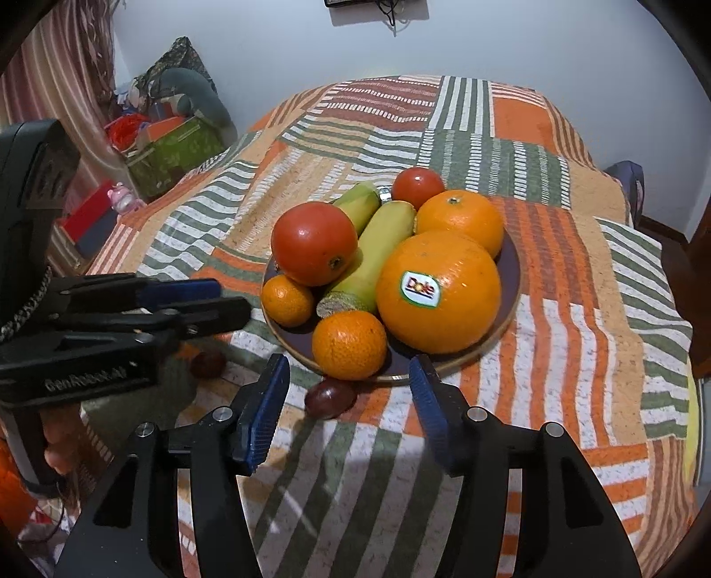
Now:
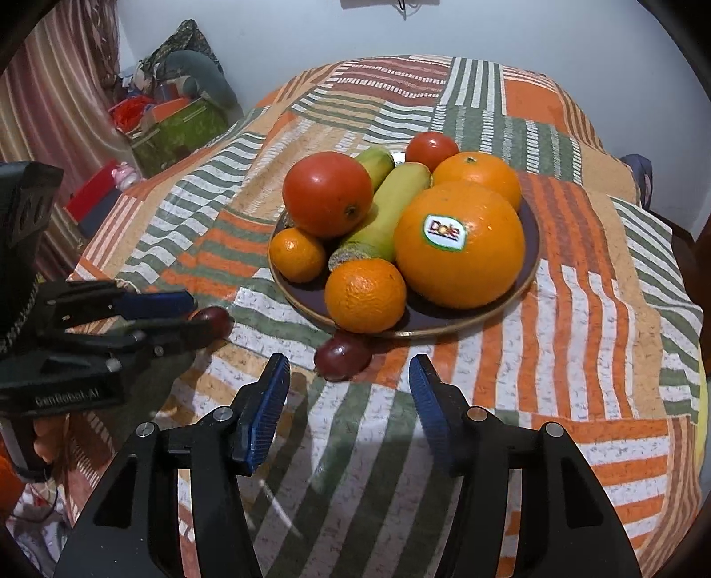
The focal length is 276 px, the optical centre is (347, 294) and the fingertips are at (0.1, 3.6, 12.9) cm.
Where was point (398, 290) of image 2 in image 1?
[379, 342]
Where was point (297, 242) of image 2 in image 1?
[287, 291]
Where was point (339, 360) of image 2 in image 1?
[326, 403]
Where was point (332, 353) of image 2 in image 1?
[320, 396]
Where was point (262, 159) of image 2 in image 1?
[254, 194]
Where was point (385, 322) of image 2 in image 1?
[367, 371]
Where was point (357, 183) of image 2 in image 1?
[340, 237]
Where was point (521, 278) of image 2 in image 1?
[499, 320]
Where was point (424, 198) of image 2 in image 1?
[404, 250]
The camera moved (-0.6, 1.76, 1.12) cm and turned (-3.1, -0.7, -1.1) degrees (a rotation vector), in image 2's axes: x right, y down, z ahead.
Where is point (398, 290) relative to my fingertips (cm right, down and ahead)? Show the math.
Match in image 1: (379, 342)
Lens distortion: small
Corrected for the turn = (379, 342) rotated by (3.1, 0.7, 1.1) degrees = (381, 327)
Disparity in y = 327 - 290 = 37 px
Pixels from centre = 327 - 294 = 33 px
Depth = (focal length * move down - pixels from centre * move ahead) / disparity = (276 * 1.76 - 33 * 1.12) / 37 = (485.76 - 36.96) / 37 = 448.8 / 37 = 12.1 cm
Right of the camera = (x - centre x) * depth / focal length = (398 - 347) * 12.1 / 276 = 2.2 cm
Down from the camera = (y - centre y) * depth / focal length = (290 - 294) * 12.1 / 276 = -0.2 cm
Offset = (right, down, depth) - fingertips = (2.2, -0.2, 12.1) - (0.1, 3.6, 12.9) = (2.1, -3.8, -0.8) cm
Would closing now pinch that exact spot? no
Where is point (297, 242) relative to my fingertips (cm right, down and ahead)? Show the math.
Match in image 1: (287, 291)
Lens distortion: small
Corrected for the turn = (287, 291) rotated by (3.1, 0.7, 1.1) degrees = (291, 275)
Disparity in y = 275 - 242 = 33 px
Pixels from centre = 275 - 294 = -19 px
Depth = (focal length * move down - pixels from centre * move ahead) / disparity = (276 * 1.76 - (-19) * 1.12) / 33 = (485.76 - (-21.28)) / 33 = 507.04 / 33 = 15.4 cm
Right of the camera = (x - centre x) * depth / focal length = (297 - 347) * 15.4 / 276 = -2.8 cm
Down from the camera = (y - centre y) * depth / focal length = (242 - 294) * 15.4 / 276 = -2.9 cm
Offset = (right, down, depth) - fingertips = (-2.8, -2.9, 15.4) - (0.1, 3.6, 12.9) = (-2.9, -6.5, 2.5) cm
Would closing now pinch that exact spot? no
